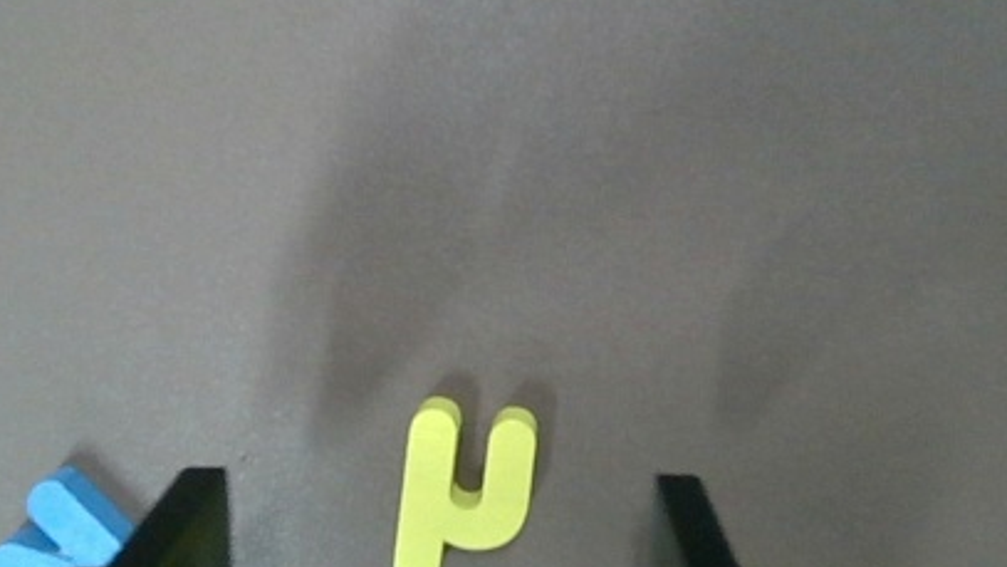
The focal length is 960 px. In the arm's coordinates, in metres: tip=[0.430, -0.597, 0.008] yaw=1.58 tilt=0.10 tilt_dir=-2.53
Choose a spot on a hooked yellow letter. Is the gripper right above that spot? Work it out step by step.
Hooked yellow letter: pixel (439, 513)
Where the gripper would land: (446, 520)
Error right in the image ≈ -0.001 m
Error up in the image ≈ 0.001 m
Image right, in the arm's axes = (cos(yaw), sin(yaw)) = (cos(1.58), sin(1.58)) = (-0.009, 1.000)
Image up, in the arm's axes = (-sin(yaw), cos(yaw)) = (-1.000, -0.009)
Move = error right * image right + error up * image up = -0.001 * (-0.009, 1.000) + 0.001 * (-1.000, -0.009) = (-0.001, -0.001) m
New position = tip + move = (0.430, -0.597) + (-0.001, -0.001) = (0.429, -0.598) m
Distance to move = sqrt((-0.001)^2 + (-0.001)^2) = 0.001 m
Lined up (within 0.02 m)? 0.001 < 0.02, so yes
